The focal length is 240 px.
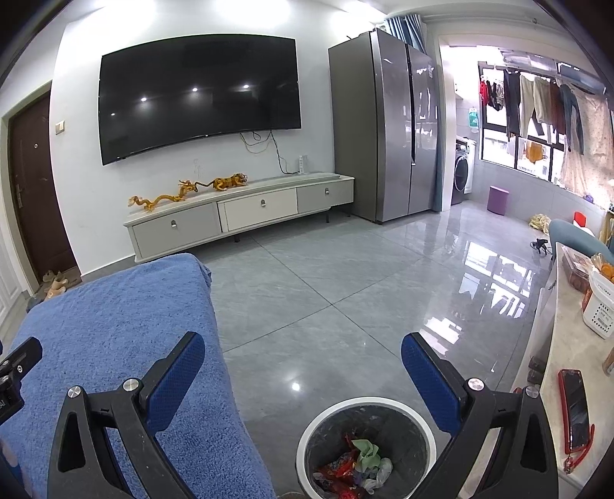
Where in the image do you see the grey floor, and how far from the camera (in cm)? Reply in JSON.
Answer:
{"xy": [345, 307], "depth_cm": 104.0}

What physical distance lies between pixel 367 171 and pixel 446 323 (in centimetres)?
138.3

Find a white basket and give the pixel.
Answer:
[601,313]

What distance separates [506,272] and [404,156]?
4.043 ft

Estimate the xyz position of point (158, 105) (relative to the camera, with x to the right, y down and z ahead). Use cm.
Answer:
(-96.8, -108.3, 107.0)

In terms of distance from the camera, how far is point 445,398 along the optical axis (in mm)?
65

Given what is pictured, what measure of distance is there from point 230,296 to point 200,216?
613 mm

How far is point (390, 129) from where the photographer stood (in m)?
1.51

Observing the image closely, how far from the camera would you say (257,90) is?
4.544 ft

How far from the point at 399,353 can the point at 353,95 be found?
1929mm

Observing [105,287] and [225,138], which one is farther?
[225,138]

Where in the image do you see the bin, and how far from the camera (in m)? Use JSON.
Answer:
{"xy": [366, 447], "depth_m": 0.390}

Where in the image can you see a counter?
(553,345)

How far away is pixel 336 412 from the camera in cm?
37.9

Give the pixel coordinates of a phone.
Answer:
[573,408]

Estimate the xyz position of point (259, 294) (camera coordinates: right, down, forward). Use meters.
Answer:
(-0.216, 0.133, 1.153)

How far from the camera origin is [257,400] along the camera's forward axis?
2.135ft

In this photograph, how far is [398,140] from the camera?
1.60 m

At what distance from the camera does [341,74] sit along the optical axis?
1.55 meters

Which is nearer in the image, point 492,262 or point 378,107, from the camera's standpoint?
point 492,262

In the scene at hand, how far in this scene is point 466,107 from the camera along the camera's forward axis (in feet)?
7.46

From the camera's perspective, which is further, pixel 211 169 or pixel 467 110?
pixel 467 110
